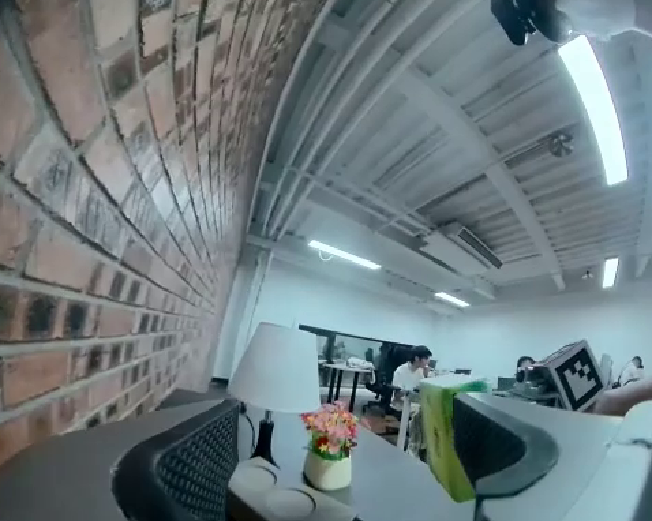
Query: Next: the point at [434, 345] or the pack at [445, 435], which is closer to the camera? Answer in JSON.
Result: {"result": "pack at [445, 435]"}
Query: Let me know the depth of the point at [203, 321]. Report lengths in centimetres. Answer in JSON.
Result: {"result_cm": 127.3}
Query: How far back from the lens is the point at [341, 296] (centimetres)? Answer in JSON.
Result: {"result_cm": 406.9}
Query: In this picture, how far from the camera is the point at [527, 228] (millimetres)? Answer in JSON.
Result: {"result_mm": 1723}
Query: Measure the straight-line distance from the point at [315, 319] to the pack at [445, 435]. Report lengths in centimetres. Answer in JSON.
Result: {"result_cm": 374.1}
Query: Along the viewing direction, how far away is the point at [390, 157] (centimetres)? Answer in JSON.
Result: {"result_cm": 197.0}
